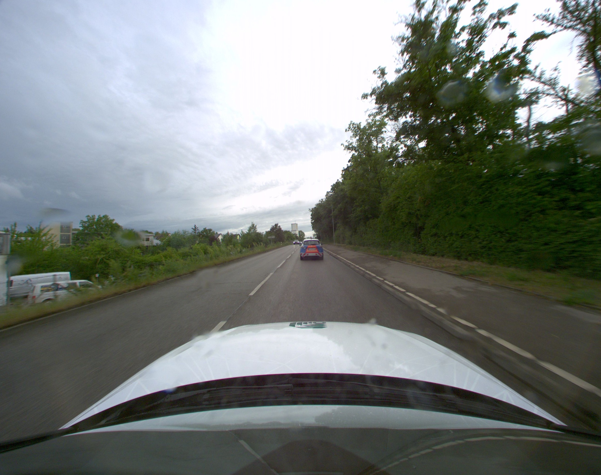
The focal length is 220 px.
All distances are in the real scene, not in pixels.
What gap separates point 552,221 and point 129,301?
1156 cm

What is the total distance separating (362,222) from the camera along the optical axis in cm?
2664

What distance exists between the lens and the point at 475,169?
27.6 ft

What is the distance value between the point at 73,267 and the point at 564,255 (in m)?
48.4

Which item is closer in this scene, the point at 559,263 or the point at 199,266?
the point at 559,263

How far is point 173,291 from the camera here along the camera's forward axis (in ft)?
23.4

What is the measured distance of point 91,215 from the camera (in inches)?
2528

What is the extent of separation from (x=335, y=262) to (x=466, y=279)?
8.05m

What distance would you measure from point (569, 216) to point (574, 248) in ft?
5.49

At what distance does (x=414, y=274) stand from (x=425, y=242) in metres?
5.56

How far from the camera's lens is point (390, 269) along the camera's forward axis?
29.8 ft

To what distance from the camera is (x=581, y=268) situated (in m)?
5.42

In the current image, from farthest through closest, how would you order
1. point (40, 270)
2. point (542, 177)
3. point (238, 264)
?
point (40, 270) > point (238, 264) > point (542, 177)

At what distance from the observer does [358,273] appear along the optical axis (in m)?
9.35

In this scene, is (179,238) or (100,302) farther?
(179,238)

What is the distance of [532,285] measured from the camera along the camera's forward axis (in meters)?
4.98

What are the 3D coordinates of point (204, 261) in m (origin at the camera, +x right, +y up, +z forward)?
(-6.13, -1.56, 13.76)

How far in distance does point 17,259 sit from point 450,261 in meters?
25.6

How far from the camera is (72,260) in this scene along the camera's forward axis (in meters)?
31.0

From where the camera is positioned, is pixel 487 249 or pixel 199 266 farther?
pixel 199 266

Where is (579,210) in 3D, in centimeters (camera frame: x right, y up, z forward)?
(775, 71, 635)

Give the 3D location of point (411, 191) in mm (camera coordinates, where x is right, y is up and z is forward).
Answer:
(6997, 2862, 14672)

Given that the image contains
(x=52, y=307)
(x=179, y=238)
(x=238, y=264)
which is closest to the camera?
(x=52, y=307)
